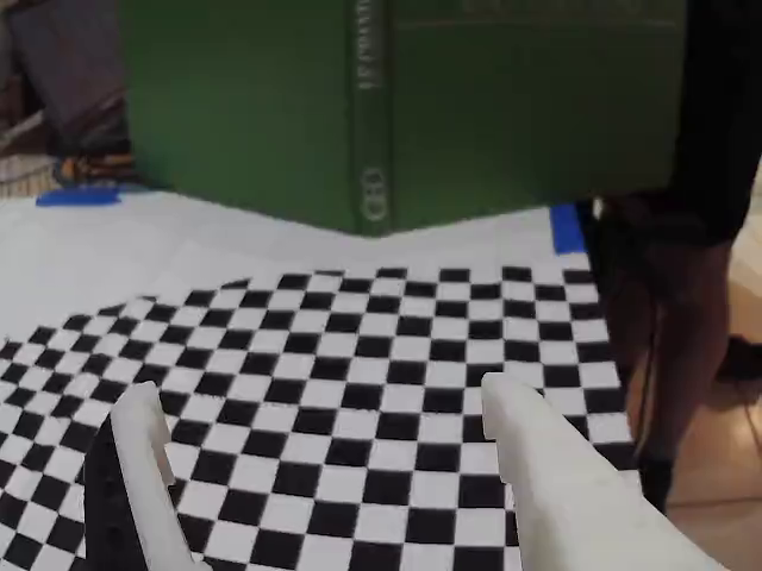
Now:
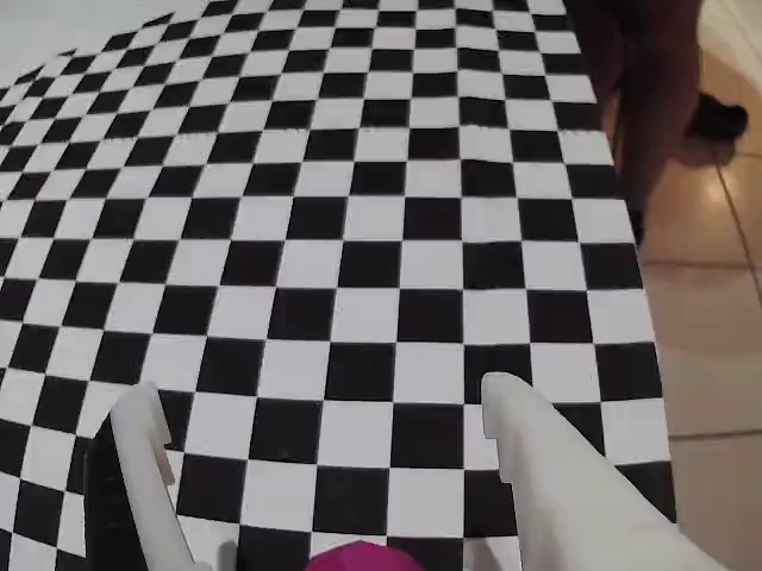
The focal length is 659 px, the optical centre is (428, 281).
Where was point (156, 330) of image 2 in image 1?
[253, 560]
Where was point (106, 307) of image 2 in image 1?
[207, 537]
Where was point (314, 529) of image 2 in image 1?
out of view
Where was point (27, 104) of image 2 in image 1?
[114, 340]
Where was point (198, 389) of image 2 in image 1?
out of view
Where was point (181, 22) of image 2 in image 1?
[258, 290]
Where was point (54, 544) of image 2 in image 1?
out of view
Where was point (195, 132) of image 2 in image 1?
[280, 402]
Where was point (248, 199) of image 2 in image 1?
[329, 466]
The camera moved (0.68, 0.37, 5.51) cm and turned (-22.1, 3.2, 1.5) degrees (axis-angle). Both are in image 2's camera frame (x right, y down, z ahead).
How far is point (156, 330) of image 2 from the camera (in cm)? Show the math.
Same point in image 1: (253, 560)
Lens distortion: too large to triangulate
Depth by eye ≈ 19.6 cm
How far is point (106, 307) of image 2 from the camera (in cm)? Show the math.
Same point in image 1: (207, 537)
Lens distortion: too large to triangulate
Depth by eye ≈ 20.1 cm
